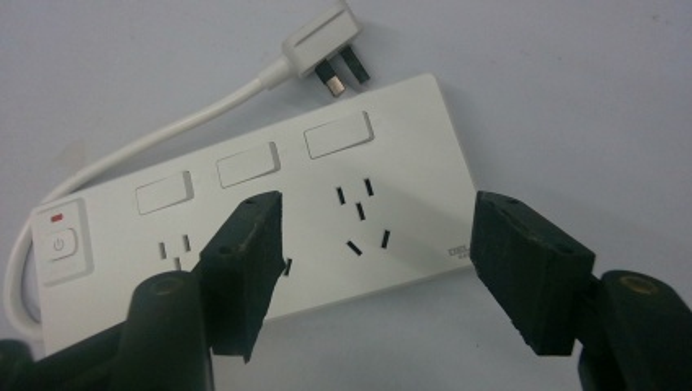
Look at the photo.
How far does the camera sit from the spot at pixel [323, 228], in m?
0.153 m
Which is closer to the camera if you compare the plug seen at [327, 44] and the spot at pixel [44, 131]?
The plug seen at [327, 44]
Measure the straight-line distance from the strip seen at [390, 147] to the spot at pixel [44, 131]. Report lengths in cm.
21.6 cm
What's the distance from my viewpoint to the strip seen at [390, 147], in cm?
15.2 cm
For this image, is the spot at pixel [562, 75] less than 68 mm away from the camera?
Nope
